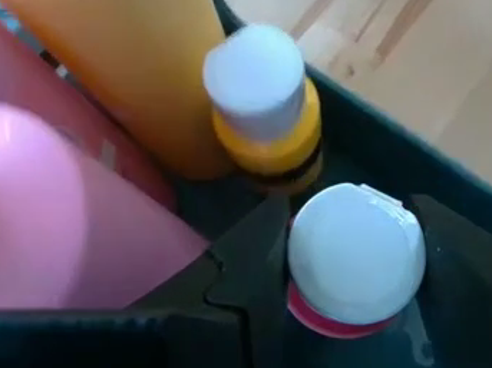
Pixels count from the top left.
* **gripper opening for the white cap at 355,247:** 0.025 meters.
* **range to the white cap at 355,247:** 0.086 meters.
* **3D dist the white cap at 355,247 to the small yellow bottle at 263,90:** 0.049 meters.
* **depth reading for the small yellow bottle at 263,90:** 0.117 meters.
